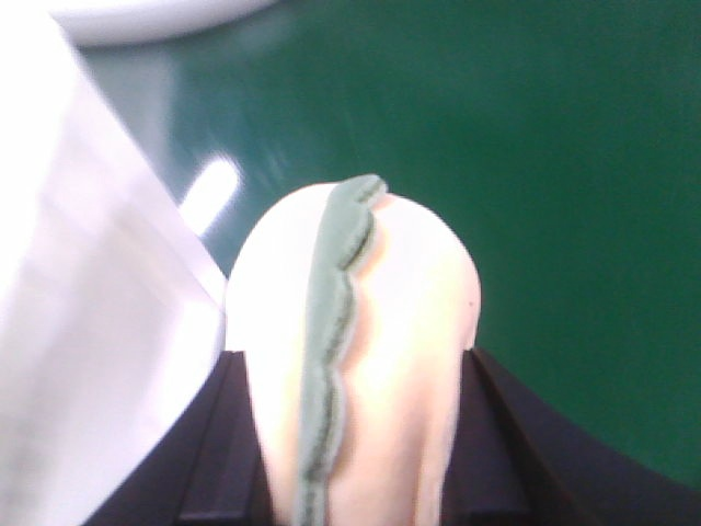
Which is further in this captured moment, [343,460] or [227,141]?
[227,141]

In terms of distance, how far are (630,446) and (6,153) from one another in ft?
0.962

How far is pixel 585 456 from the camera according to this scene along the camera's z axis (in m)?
0.075

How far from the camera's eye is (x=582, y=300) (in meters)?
0.319

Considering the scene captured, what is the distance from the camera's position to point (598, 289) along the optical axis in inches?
12.66

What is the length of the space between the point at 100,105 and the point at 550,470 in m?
0.146

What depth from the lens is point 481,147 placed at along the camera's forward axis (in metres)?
0.382

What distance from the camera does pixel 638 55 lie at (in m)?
0.408

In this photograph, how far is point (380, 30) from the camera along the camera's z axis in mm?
442

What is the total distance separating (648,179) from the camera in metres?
0.359

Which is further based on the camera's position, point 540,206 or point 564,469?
point 540,206

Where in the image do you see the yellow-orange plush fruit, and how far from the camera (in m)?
[405, 330], 0.095 m

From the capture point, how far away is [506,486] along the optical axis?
0.078 meters

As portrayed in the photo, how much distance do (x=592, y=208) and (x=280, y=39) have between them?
0.886ft

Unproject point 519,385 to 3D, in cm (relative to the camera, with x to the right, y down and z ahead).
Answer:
(3.0, 2.5, 9.7)

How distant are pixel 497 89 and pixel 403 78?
0.071 meters

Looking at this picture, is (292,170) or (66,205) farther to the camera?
(292,170)

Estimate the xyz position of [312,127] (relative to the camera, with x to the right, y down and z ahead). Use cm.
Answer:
(-2.8, -8.7, 40.1)
